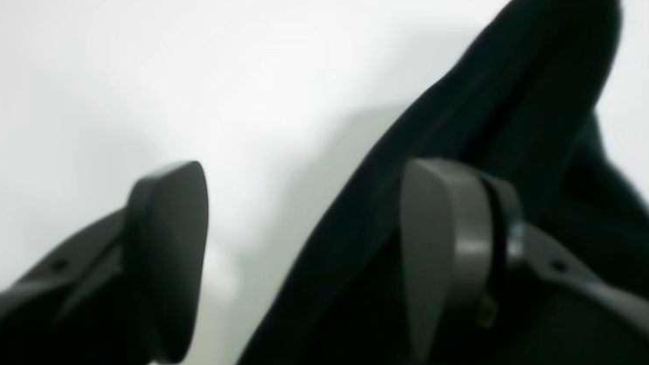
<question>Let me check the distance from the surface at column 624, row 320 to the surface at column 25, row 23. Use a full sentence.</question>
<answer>The distance from the surface at column 624, row 320 to the surface at column 25, row 23 is 32.0 cm.</answer>
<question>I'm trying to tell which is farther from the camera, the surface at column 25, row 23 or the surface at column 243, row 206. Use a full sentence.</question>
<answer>Comparing the surface at column 25, row 23 with the surface at column 243, row 206, the object at greater depth is the surface at column 25, row 23.</answer>
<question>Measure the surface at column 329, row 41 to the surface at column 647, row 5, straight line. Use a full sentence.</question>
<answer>Measured in 3D, the distance from the surface at column 329, row 41 to the surface at column 647, row 5 is 12.2 cm.</answer>
